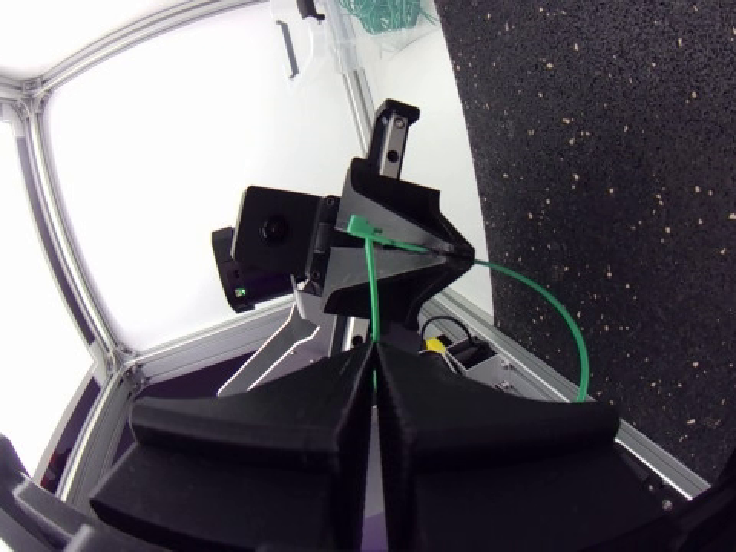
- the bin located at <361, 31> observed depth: 33.9cm.
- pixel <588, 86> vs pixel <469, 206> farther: Pixel <469, 206>.
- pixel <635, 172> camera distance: 19.4cm.
